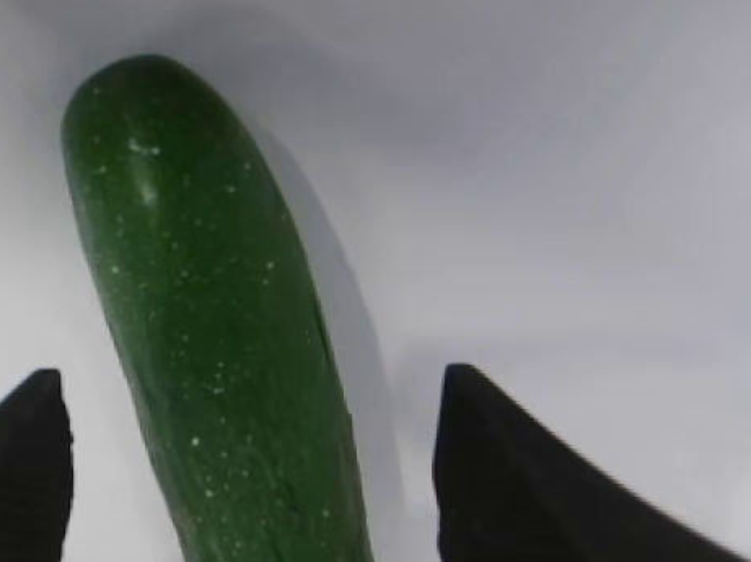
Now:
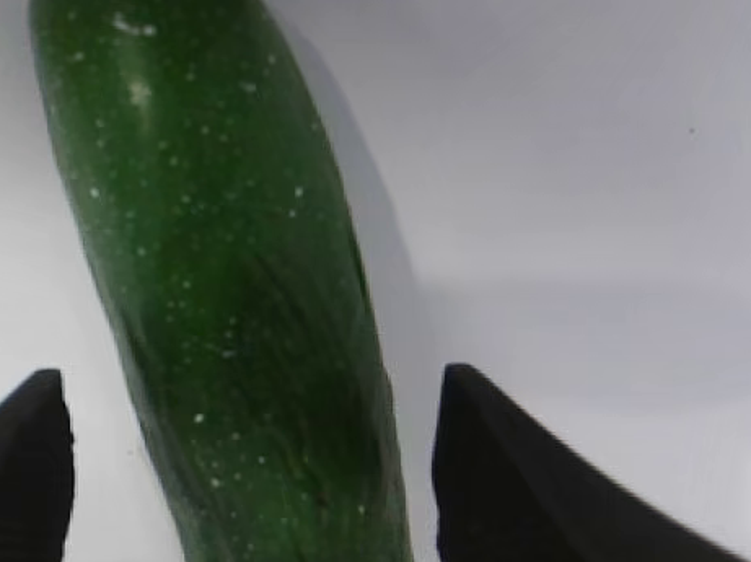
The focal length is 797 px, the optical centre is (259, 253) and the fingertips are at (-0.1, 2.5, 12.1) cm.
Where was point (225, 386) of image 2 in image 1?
[215, 416]
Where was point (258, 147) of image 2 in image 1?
[238, 232]
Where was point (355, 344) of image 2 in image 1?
[319, 383]
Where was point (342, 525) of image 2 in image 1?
[310, 526]
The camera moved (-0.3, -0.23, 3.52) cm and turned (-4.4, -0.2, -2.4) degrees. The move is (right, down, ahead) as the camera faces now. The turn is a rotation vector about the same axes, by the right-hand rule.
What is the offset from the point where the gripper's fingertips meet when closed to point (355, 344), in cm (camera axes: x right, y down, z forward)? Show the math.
Same point in image 1: (319, 383)
Lens distortion: small
Without the rotation = (319, 383) rotated by (4.4, 0.2, 2.4) degrees = (317, 323)
Disparity in x = 317 - 355 = -38 px
Pixels from centre = 317 - 259 = 58 px
Depth = (focal length * move right - pixels from centre * move ahead) / disparity = (797 * (-0.3) - 58 * 3.52) / (-38) = (-239.1 - 204.16) / (-38) = -443.26 / (-38) = 11.7 cm
Right of the camera = (x - centre x) * depth / focal length = (355 - 259) * 11.7 / 797 = 1.4 cm
Down from the camera = (y - centre y) * depth / focal length = (344 - 253) * 11.7 / 797 = 1.3 cm
Offset = (right, down, depth) - fingertips = (1.4, 1.3, 11.7) - (-0.1, 2.5, 12.1) = (1.5, -1.2, -0.4) cm
Between the fingers? maybe
